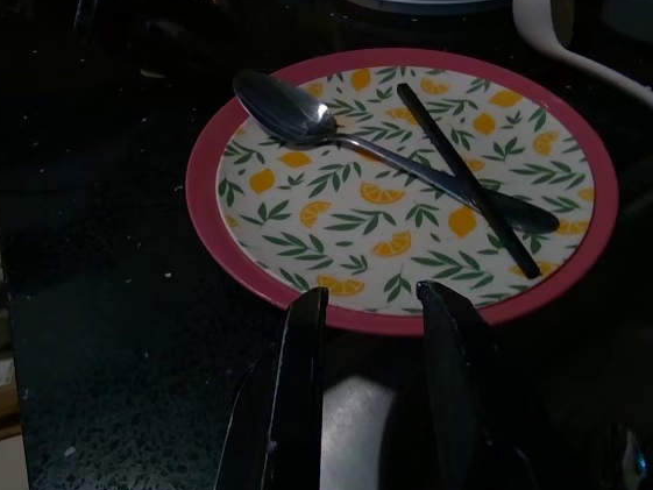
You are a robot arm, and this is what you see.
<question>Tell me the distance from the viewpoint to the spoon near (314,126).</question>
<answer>That's 256 millimeters.</answer>
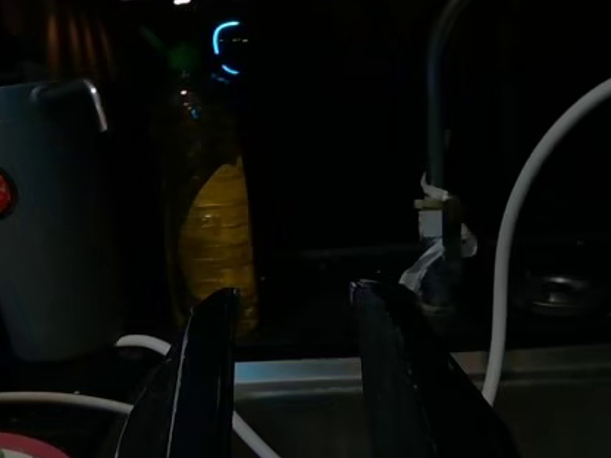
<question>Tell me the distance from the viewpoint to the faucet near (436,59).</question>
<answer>That's 466 millimeters.</answer>
